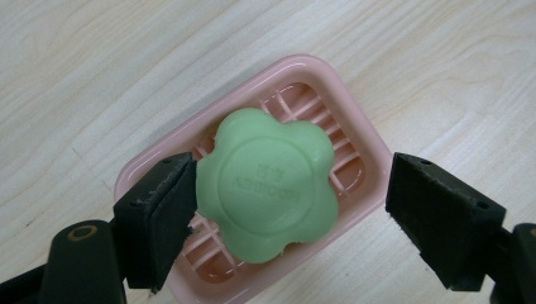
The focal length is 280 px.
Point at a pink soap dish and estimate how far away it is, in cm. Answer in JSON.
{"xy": [296, 90], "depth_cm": 14.7}
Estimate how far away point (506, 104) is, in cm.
16.8
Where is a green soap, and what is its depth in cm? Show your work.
Location: (267, 198)
Endpoints: (260, 110), (271, 258)
Span in pixels = √((271 − 260)² + (258 − 110)²) = 148 px
Real span ≈ 6.1 cm
Distance from the camera = focal length × real span ÷ span in pixels = 280 × 6.1 ÷ 148 = 11.5 cm
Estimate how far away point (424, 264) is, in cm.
16.2
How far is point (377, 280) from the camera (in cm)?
16.1
